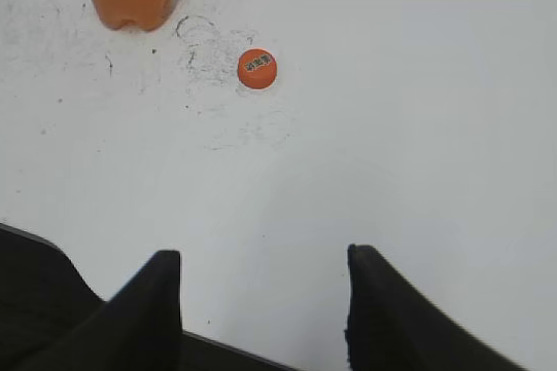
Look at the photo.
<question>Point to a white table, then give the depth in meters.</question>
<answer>455,110, 0.384 m</answer>
